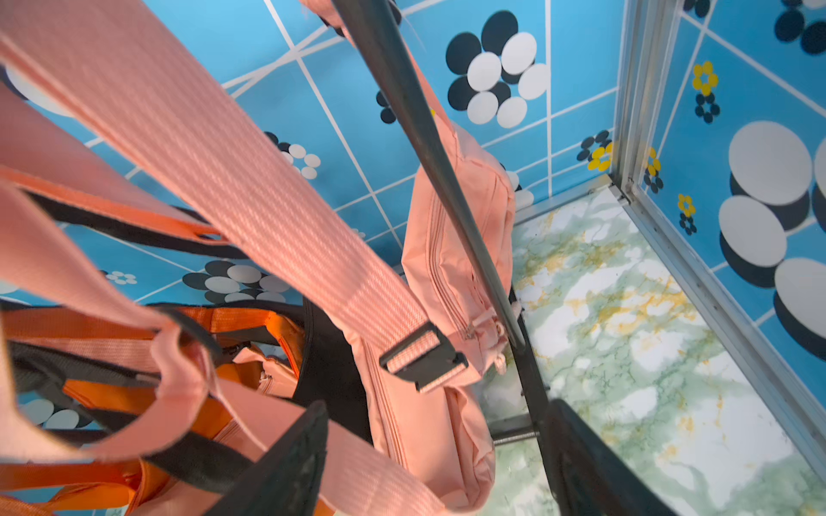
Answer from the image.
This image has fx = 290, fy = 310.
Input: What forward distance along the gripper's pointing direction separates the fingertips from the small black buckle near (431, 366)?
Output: Approximately 3.4 inches
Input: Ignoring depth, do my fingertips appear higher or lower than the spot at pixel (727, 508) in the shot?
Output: Higher
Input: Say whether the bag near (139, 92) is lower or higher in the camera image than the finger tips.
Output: Higher
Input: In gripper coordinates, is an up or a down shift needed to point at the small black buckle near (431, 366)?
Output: Down
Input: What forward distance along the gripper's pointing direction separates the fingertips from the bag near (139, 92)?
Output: Approximately 1.3 inches
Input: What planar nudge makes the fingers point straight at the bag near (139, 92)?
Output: Left 3.4 inches; up 3.5 inches
